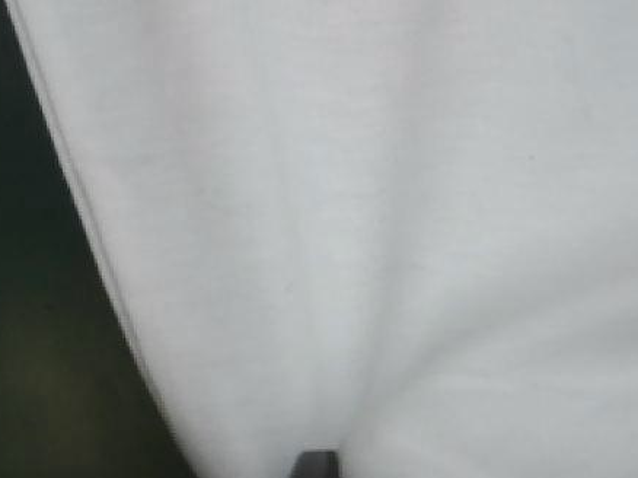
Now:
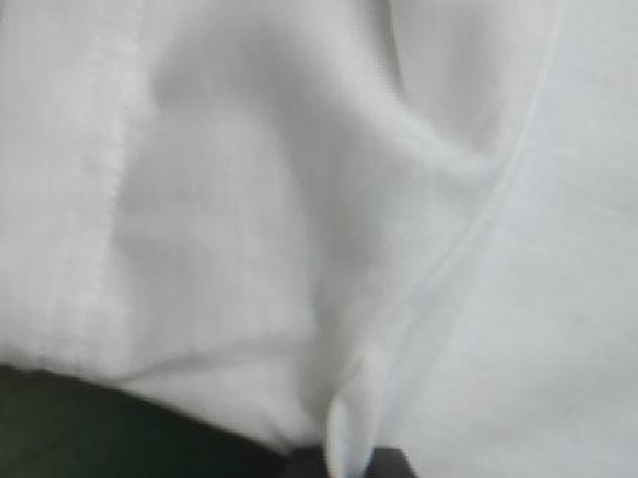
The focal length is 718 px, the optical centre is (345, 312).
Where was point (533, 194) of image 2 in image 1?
out of view
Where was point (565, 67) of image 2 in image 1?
out of view
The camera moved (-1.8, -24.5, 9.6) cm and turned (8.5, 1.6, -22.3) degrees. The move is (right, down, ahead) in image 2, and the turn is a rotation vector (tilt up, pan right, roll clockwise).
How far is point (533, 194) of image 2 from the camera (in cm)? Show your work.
Same point in image 1: out of view, so can't triangulate
Depth by eye ≈ 13.8 cm
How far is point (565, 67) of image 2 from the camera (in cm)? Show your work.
Same point in image 1: out of view, so can't triangulate
Depth by eye ≈ 13.9 cm
